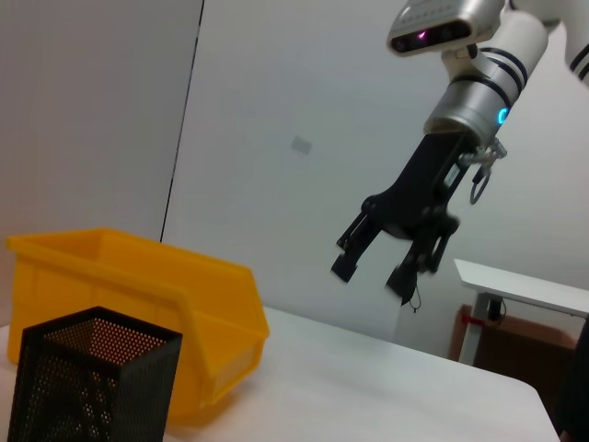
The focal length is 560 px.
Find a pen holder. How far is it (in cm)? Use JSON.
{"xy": [92, 378], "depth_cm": 32.8}
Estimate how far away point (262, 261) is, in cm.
90.0
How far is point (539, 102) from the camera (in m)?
2.584
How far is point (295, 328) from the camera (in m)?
0.816
